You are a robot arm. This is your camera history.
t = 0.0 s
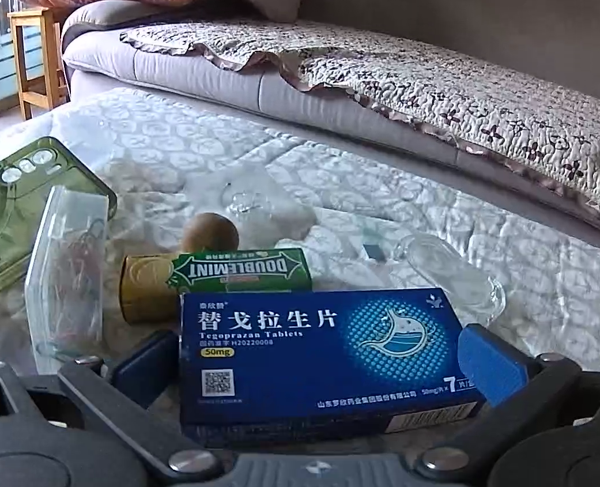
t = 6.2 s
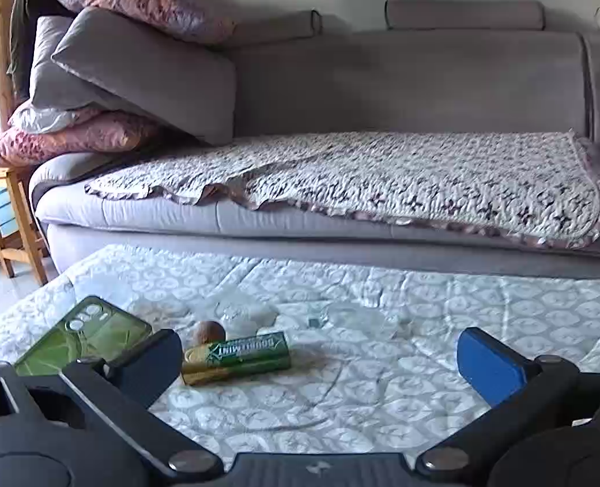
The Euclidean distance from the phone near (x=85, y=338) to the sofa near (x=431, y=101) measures 106.3 centimeters.
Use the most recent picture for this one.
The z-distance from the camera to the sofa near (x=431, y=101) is 108.1 centimeters.
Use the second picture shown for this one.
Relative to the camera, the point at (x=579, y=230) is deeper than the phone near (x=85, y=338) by 26.8 centimeters.
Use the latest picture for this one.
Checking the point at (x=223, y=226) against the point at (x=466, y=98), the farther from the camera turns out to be the point at (x=466, y=98).
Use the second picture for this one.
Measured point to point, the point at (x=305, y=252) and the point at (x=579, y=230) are 42.7 centimeters apart.
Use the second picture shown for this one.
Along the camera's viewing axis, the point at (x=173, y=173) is 87.2 centimeters out.
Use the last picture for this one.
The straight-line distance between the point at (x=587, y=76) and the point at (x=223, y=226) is 100.0 centimeters.
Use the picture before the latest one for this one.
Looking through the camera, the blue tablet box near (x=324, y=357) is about 10.4 centimeters away.
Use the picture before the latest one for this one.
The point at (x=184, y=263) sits 13.8 centimeters from the camera.
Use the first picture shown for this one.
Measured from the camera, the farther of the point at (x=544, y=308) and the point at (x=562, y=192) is the point at (x=562, y=192).
